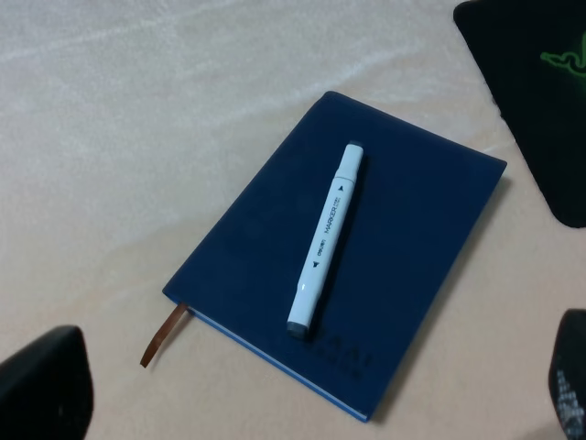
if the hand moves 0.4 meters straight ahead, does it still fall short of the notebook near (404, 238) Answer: no
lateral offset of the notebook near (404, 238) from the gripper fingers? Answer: 0.070 meters to the right
